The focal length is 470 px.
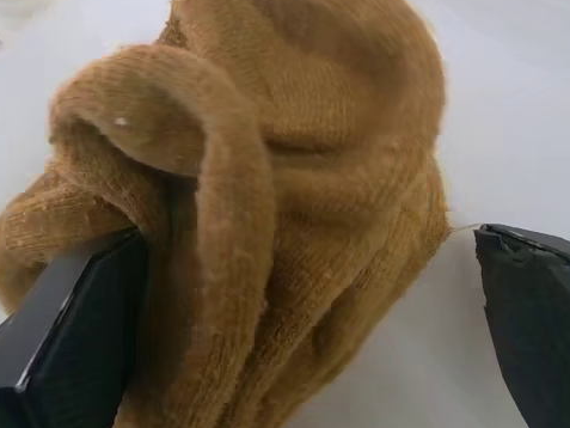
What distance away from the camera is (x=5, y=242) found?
3.60 inches

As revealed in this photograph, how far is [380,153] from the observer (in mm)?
78

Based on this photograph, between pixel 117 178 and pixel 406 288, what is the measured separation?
61 millimetres

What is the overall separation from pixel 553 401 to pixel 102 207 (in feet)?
0.266

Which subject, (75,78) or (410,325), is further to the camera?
(410,325)

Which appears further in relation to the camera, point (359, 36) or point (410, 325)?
point (410, 325)

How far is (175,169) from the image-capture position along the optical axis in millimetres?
78

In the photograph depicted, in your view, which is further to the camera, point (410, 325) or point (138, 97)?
point (410, 325)

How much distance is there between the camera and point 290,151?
0.082m

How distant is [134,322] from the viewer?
0.273 ft

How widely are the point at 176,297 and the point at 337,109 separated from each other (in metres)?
0.042

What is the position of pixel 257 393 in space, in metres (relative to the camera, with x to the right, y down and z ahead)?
(-0.005, 0.030, 0.080)

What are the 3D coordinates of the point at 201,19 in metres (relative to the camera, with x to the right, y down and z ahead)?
(-0.016, -0.037, 0.087)

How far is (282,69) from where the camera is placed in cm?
8.5

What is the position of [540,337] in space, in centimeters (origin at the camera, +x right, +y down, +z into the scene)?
(4.1, 2.0, 7.7)

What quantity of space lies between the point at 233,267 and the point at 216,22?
0.047 m

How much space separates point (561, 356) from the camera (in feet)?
0.237

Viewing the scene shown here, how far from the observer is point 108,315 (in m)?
0.073

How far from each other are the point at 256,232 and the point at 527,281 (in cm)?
4.7

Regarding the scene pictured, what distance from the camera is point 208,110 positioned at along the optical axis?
0.073 m
